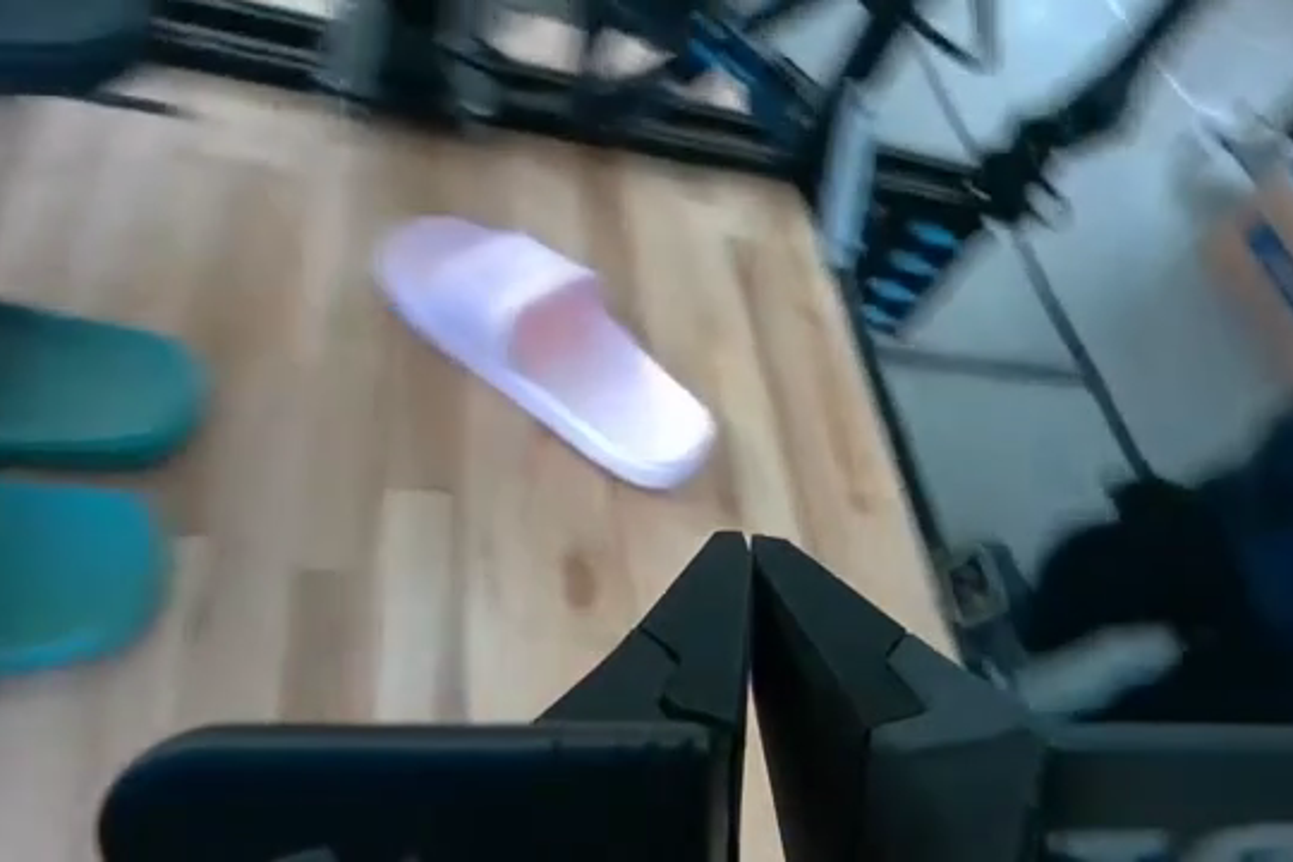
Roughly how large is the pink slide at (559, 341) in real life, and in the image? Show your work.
Actual size ≈ 26.0 cm
Edge pixels: (403, 227), (708, 451)
Apparent size = sqrt((708 - 403)^2 + (451 - 227)^2) = 378 px
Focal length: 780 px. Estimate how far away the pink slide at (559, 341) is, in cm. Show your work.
Distance = focal length * actual size / apparent size = 780 * 26.0 / 378 = 53.7 cm
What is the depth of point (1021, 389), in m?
2.08
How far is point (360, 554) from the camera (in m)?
0.42
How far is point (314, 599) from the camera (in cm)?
39.9
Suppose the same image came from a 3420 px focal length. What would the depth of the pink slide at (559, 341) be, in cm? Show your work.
Distance = focal length * actual size / apparent size = 3420 * 26.0 / 378 = 235.2 cm
